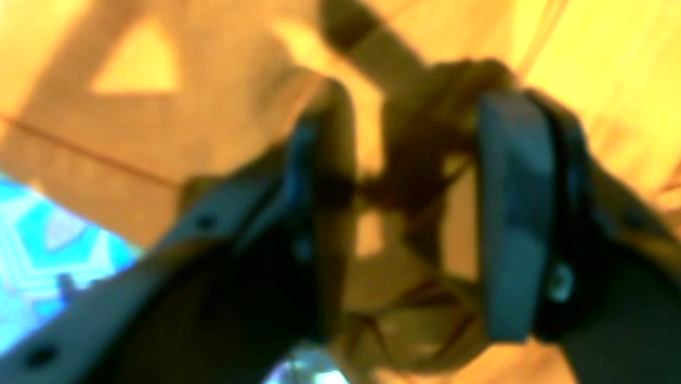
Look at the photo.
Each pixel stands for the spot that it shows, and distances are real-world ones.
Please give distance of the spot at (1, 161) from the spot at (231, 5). 68 millimeters
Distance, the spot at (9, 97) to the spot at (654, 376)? 140 millimeters
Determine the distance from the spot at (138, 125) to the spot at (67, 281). 58 millimeters
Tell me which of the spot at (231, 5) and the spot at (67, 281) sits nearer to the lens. the spot at (231, 5)
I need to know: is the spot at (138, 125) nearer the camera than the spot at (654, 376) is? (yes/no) no
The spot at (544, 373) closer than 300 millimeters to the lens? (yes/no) yes
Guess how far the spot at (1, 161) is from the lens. 151 millimeters
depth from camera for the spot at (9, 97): 142 millimeters
